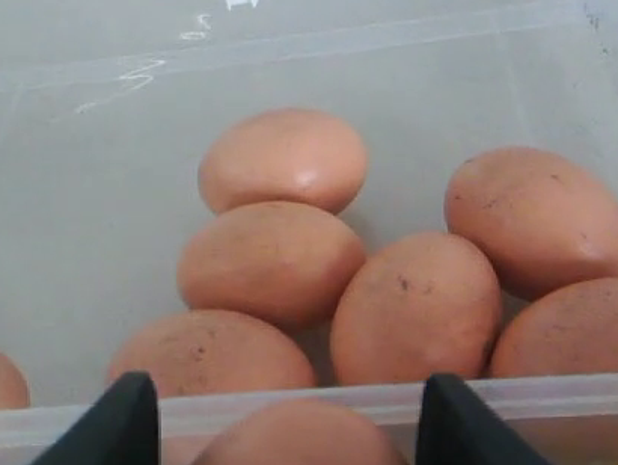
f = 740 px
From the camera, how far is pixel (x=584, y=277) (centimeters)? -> Its depth is about 20.1 centimeters.
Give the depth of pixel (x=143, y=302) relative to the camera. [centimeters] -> 25.9 centimeters, roughly.
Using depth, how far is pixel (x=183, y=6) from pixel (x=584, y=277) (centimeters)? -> About 23.1 centimeters, straight-line.
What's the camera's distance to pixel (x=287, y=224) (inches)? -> Around 8.6 inches.
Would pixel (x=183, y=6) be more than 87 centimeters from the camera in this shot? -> No
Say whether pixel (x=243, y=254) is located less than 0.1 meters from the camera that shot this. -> No
